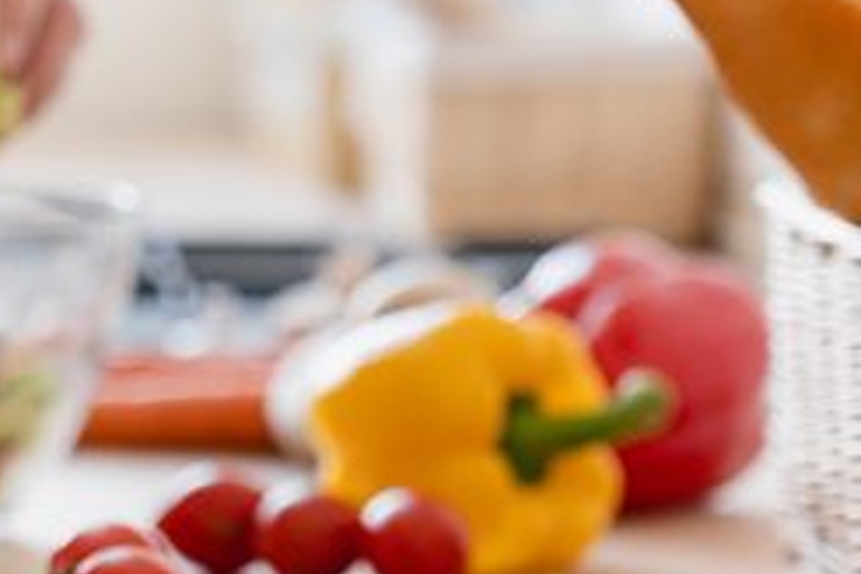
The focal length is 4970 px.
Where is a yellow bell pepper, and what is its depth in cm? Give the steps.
Position in the image: (484, 428)
Edge pixels: (320, 383), (617, 467)
Apparent size = √((617 − 320)² + (467 − 383)²) = 309 px
Real size ≈ 10.3 cm
Depth = focal length × real size / apparent size = 4970 × 10.3 / 309 = 165.7 cm
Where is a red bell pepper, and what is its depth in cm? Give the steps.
Position in the image: (670, 344)
Edge pixels: (600, 236), (733, 474)
Apparent size = √((733 − 600)² + (474 − 236)²) = 273 px
Real size ≈ 9.5 cm
Depth = focal length × real size / apparent size = 4970 × 9.5 / 273 = 172.9 cm
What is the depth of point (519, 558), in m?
1.594
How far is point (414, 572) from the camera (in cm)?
153.5
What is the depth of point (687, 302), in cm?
174.0
